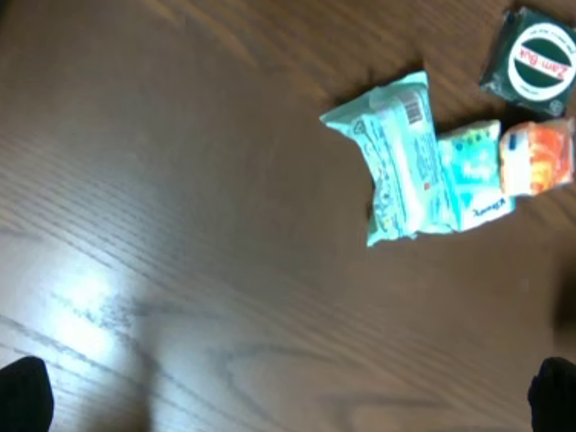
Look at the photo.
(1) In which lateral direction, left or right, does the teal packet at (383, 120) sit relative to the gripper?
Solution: Right!
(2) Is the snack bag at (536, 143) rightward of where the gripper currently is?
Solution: yep
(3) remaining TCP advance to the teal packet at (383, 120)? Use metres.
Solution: I'd say 0.270 metres.
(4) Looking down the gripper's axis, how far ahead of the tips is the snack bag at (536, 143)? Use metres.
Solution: About 0.269 metres.
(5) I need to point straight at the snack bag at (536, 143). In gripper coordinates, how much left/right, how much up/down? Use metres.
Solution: Move 0.178 metres right and 0.039 metres down.
